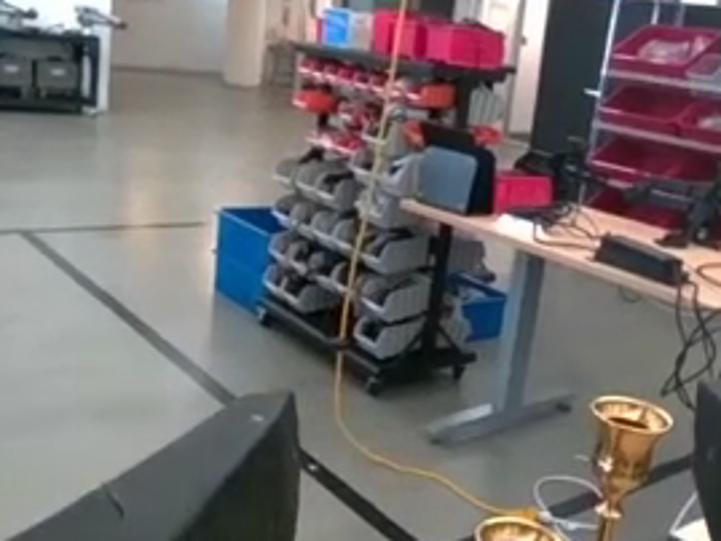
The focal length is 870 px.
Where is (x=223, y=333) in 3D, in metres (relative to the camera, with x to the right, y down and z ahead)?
(-0.562, 0.263, 3.674)

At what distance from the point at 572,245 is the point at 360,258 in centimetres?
97.2

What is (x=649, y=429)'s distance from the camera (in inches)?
13.35

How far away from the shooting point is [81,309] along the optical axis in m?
3.76

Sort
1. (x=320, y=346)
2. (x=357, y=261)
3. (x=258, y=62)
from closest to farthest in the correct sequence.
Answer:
(x=357, y=261) → (x=320, y=346) → (x=258, y=62)

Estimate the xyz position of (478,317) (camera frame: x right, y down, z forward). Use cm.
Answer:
(53.2, 21.0, 385.7)

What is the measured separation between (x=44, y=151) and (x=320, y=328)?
346.8 centimetres

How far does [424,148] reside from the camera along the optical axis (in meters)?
2.98

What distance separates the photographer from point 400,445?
2.92 m

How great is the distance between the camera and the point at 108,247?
465.7 centimetres

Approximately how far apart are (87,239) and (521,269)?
2647 millimetres

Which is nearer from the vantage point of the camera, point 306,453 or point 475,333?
point 306,453

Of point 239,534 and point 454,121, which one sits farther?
point 454,121

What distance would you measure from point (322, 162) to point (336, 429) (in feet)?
3.63

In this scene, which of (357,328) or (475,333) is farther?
(475,333)

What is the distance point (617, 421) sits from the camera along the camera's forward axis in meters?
0.34

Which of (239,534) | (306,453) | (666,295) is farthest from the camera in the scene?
(306,453)

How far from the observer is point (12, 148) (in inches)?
241.51

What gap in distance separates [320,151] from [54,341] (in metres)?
1.26

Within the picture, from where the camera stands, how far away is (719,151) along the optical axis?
486.7cm

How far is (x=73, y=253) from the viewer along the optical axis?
14.716ft

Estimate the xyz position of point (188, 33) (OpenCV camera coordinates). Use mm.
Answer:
(-1187, -1658, 6168)

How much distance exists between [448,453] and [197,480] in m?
2.92
